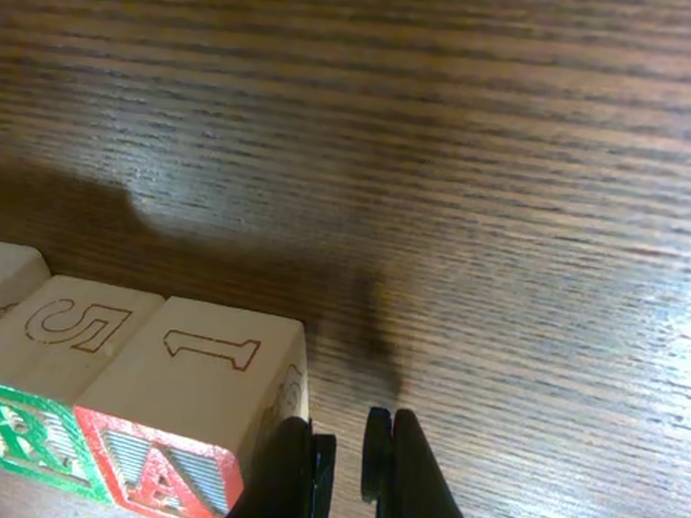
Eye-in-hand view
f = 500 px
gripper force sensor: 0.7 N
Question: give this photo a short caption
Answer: wooden letter blocks on a table

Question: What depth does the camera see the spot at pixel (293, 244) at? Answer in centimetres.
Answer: I'd say 8.9 cm.

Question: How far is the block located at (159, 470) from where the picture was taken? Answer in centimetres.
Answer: 8.5 cm.

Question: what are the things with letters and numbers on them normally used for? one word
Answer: playing

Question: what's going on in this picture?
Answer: a dark two-fingered gripper is over a dark wood-grain surface, next to a row of wooden blocks with letters and numbers on them.

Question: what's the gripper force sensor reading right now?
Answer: the gripper force sensor reads 0.7 N.

